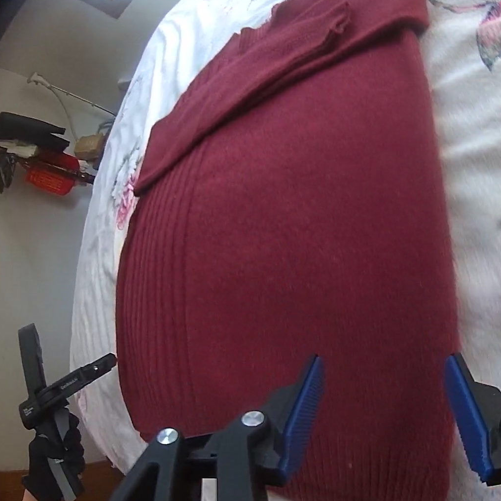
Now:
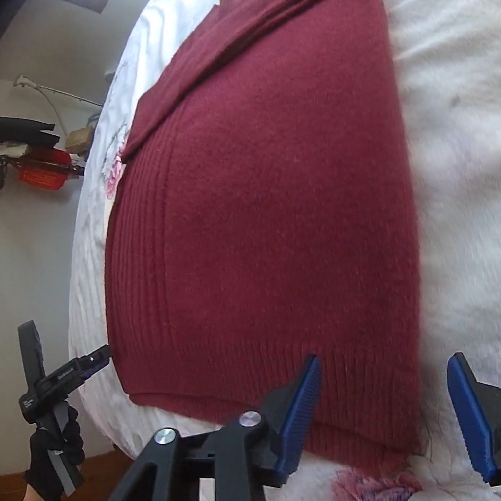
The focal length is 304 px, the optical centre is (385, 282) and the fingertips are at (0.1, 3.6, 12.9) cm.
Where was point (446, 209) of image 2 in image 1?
[487, 337]
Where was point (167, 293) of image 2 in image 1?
[189, 355]
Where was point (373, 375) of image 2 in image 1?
[406, 467]
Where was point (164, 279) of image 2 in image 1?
[186, 341]
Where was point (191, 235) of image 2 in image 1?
[215, 305]
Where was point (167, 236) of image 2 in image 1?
[189, 298]
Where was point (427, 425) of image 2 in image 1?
out of view
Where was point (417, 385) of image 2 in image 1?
[446, 477]
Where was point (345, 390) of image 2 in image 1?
[378, 475]
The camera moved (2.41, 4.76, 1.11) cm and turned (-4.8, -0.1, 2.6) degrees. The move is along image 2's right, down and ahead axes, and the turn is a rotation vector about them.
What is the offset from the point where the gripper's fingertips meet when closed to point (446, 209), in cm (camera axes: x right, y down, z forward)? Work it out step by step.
Match in image 1: (487, 337)
Lens distortion: small
With the camera's turn undone = (487, 337) rotated by (4.8, 0.1, -2.6) degrees = (488, 306)
Shift in y = 306 - 209 = 97 px
Pixels from centre = 306 - 282 = 24 px
Depth = (focal length * move down - pixels from centre * move ahead) / shift = (304 * 4.76 - 24 * 1.11) / 97 = (1447.04 - 26.64) / 97 = 1420.4 / 97 = 14.6 cm
Right of the camera = (x - centre x) * depth / focal length = (446 - 385) * 14.6 / 304 = 2.9 cm
Down from the camera = (y - centre y) * depth / focal length = (209 - 282) * 14.6 / 304 = -3.5 cm
Offset = (right, down, depth) - fingertips = (2.9, -3.5, 14.6) - (0.1, 3.6, 12.9) = (2.8, -7.1, 1.7) cm
Between the fingers? no
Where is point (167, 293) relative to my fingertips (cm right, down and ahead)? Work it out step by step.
Match in image 1: (189, 355)
Lens distortion: too large to triangulate
Depth by eye ≈ 23.2 cm
Right of the camera ≈ -20.5 cm
Down from the camera ≈ 1.0 cm
Offset = (right, down, depth) - fingertips = (-20.5, 1.0, 23.2) - (0.1, 3.6, 12.9) = (-20.6, -2.6, 10.3) cm
Between the fingers? no
